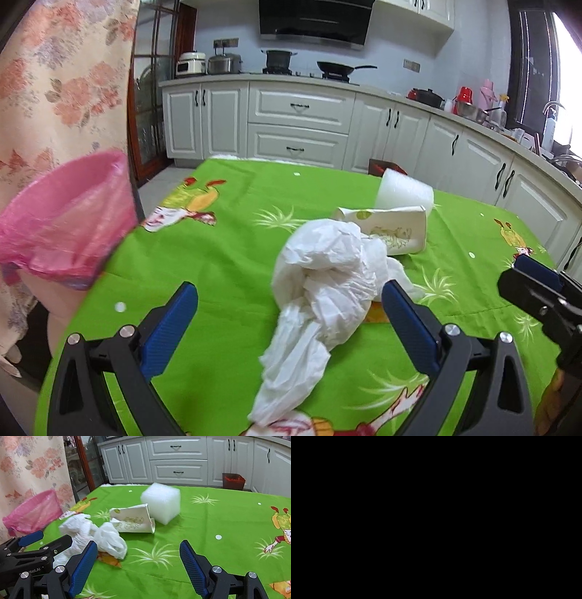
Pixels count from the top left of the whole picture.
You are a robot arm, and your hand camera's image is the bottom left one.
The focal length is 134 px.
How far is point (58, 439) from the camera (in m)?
0.581
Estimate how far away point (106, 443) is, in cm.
175.1
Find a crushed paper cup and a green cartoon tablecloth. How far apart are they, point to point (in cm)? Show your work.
Crushed paper cup: at (133, 522), depth ≈ 24.1 cm
Green cartoon tablecloth: at (212, 517), depth ≈ 24.7 cm
Difference in the image plane ≈ 16.5 cm
Depth difference = 24.7 - 24.1 = 0.6 cm
Total distance = √(difference in the image plane² + depth difference²) = √(16.5² + 0.6²) = 16.5 cm
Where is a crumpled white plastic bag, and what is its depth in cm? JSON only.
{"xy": [94, 534], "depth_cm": 20.5}
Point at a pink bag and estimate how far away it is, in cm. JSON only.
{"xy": [34, 511], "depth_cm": 29.9}
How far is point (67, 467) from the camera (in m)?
0.674
